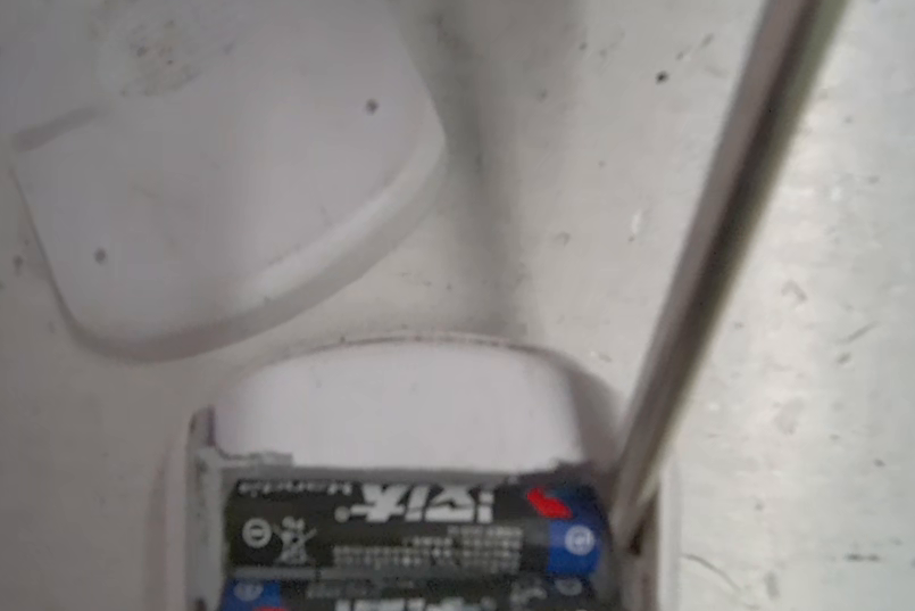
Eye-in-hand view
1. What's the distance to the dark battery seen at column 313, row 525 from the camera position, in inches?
Roughly 3.0 inches.
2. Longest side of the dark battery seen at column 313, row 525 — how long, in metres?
About 0.038 metres.
